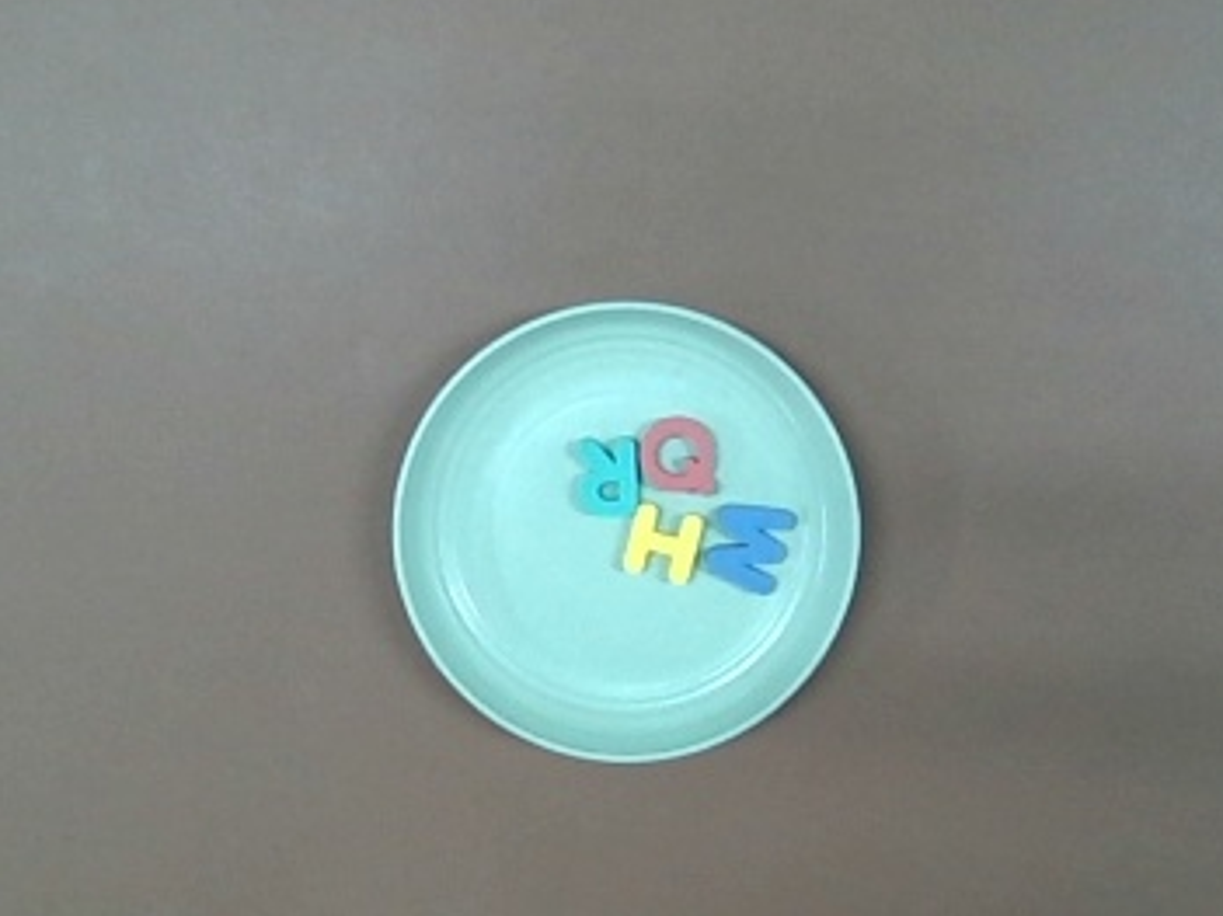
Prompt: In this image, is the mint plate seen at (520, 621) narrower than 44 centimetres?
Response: Yes.

